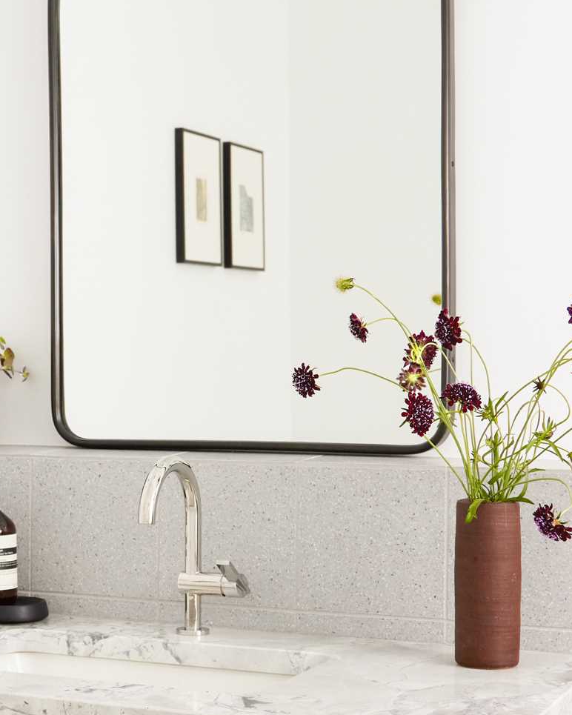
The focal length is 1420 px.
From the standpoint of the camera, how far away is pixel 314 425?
1.95m

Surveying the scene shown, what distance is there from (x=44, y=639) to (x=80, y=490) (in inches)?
10.3

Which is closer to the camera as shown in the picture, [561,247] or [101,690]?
[101,690]

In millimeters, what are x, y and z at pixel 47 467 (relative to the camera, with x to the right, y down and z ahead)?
(-346, 158, 2050)

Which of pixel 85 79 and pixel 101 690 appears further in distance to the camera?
pixel 85 79

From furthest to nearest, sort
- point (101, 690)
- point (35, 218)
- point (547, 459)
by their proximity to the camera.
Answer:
point (35, 218)
point (547, 459)
point (101, 690)

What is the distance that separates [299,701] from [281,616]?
17.5 inches

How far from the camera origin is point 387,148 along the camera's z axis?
1933 mm

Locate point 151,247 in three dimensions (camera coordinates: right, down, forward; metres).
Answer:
(-0.19, -0.16, 2.07)

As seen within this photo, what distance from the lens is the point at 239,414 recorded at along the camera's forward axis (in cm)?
199

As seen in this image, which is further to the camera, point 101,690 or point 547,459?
point 547,459

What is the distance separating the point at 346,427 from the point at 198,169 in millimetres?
425

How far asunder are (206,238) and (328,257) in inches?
7.3

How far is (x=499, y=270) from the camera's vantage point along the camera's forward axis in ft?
6.21

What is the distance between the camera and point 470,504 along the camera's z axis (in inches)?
65.8

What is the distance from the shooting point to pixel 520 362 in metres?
1.87

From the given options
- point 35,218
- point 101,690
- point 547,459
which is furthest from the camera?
point 35,218

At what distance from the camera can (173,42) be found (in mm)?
2081

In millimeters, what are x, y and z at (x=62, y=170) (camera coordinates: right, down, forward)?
(-331, -275, 2132)

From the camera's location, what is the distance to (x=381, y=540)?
6.07 ft

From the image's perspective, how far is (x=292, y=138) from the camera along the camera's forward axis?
6.50ft

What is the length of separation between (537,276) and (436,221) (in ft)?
0.49

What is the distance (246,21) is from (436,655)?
90 cm
